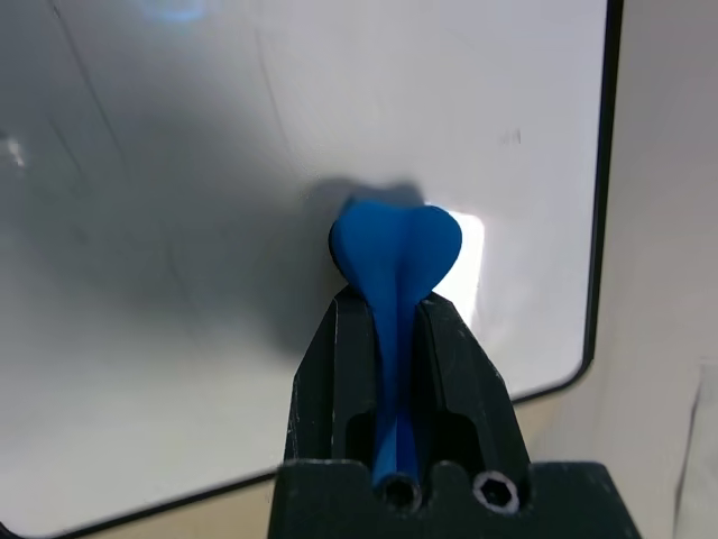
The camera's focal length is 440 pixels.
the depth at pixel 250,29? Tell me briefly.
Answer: Somewhere near 10.7 cm.
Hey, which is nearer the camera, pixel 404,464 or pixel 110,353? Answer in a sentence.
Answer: I'd say pixel 404,464.
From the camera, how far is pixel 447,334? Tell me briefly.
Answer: Depth: 9.7 cm.
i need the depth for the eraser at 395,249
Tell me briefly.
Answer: Maybe 11.4 cm.
